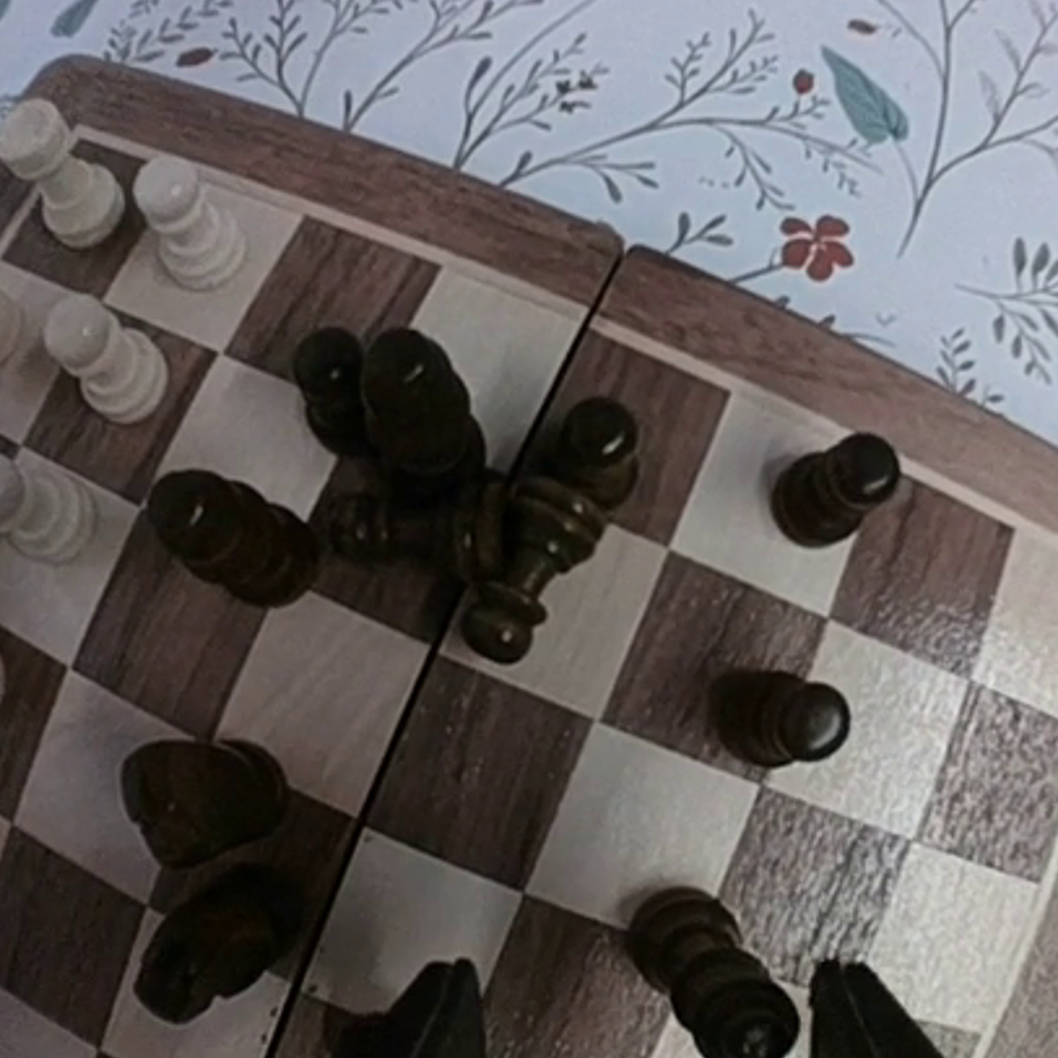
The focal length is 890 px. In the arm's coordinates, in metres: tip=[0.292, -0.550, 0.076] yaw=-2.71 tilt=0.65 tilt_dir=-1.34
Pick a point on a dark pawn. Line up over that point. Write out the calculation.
Dark pawn: at (742, 1020)
Spot straight below the gripper: (607, 924)
Gap right in the image ≈ 0.010 m
Gap up in the image ≈ -0.001 m
Image right, in the arm's axes = (cos(yaw), sin(yaw)) = (cos(-2.71), sin(-2.71)) = (-0.908, -0.418)
Image up, in the arm's axes = (-sin(yaw), cos(yaw)) = (0.418, -0.908)
Move = gap right × image right + gap up × image up = 0.010 × (-0.908, -0.418) + (-0.001) × (0.418, -0.908) = (-0.009, -0.003) m
Target = tip + move = (0.292, -0.550) + (-0.009, -0.003) = (0.283, -0.553) m
Distance to move = √((-0.009)² + (-0.003)²) = 0.009 m
Already lined up (within 0.02 m)? 0.009 < 0.02, so yes
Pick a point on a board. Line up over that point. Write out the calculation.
Board: at (1007, 625)
Spot straight below the gripper: (607, 924)
Gap right in the image ≈ 0.074 m
Gap up in the image ≈ 0.050 m
Image right, in the arm's axes = (cos(yaw), sin(yaw)) = (cos(-2.71), sin(-2.71)) = (-0.908, -0.418)
Image up, in the arm's axes = (-sin(yaw), cos(yaw)) = (0.418, -0.908)
Move = gap right × image right + gap up × image up = 0.074 × (-0.908, -0.418) + 0.050 × (0.418, -0.908) = (-0.046, -0.076) m
Target = tip + move = (0.292, -0.550) + (-0.046, -0.076) = (0.246, -0.626) m
Distance to move = √((-0.046)² + (-0.076)²) = 0.089 m
Already lined up (within 0.02 m)? 0.089 ≥ 0.02, so no
